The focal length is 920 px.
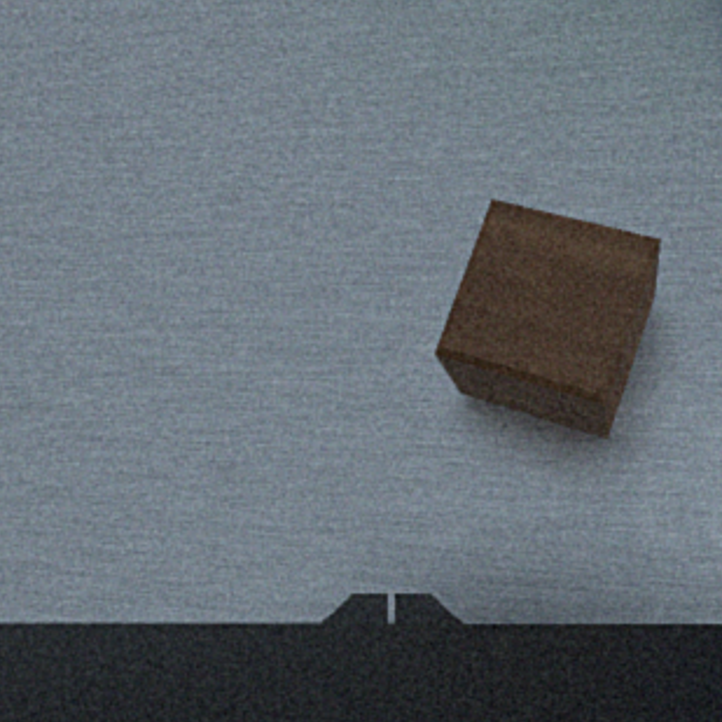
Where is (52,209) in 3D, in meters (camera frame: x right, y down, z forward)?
(-0.083, -0.040, 0.250)

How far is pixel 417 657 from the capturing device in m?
0.065

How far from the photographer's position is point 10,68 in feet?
0.881

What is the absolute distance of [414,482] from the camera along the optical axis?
203mm

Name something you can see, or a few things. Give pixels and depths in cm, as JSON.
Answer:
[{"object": "block", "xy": [550, 316], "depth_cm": 17.0}]

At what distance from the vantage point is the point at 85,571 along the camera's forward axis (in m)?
0.218

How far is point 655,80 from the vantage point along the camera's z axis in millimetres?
214

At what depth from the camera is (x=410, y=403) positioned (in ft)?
0.683

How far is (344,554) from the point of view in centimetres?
20.2

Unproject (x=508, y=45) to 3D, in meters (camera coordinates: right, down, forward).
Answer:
(0.036, -0.077, 0.227)

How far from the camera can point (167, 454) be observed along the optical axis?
0.221 meters
